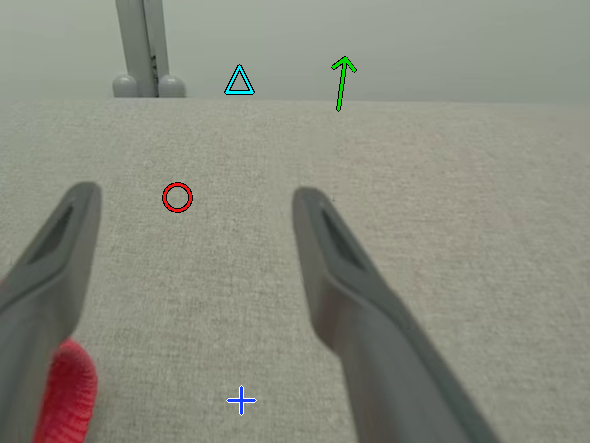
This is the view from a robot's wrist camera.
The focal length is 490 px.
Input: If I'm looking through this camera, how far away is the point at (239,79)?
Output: 26.4 in
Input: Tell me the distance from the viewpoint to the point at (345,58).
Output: 25.6 in
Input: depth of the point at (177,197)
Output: 11.1 in
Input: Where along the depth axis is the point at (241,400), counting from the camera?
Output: 7.8 in
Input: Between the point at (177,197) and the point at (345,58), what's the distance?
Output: 17.4 in
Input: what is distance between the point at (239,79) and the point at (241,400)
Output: 21.5 in
